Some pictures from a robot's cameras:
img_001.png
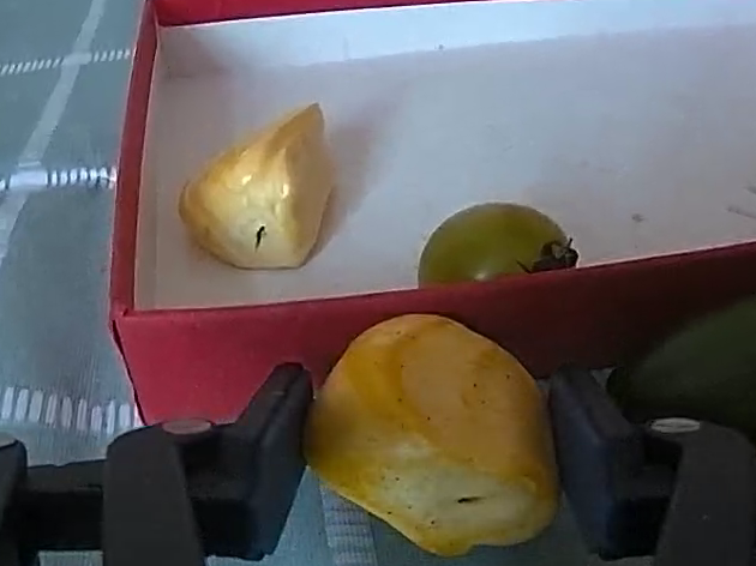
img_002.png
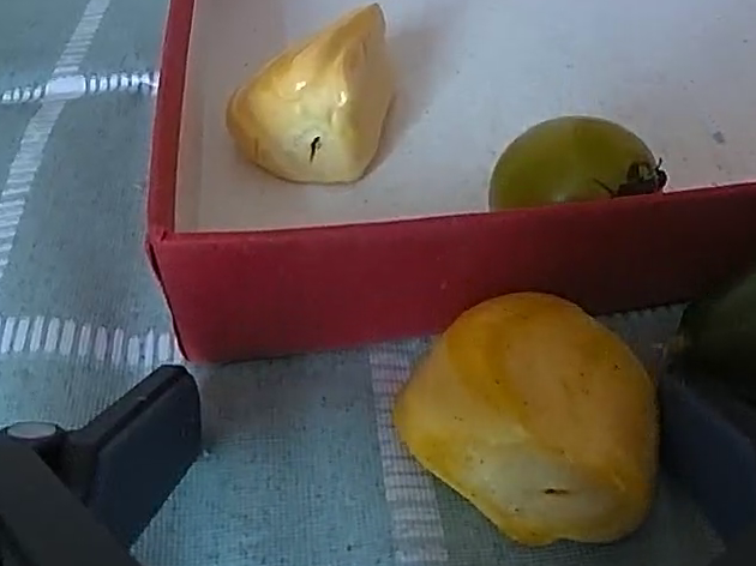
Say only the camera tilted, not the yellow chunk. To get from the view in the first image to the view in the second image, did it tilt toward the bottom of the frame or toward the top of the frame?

toward the bottom of the frame

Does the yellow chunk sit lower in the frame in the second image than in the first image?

no

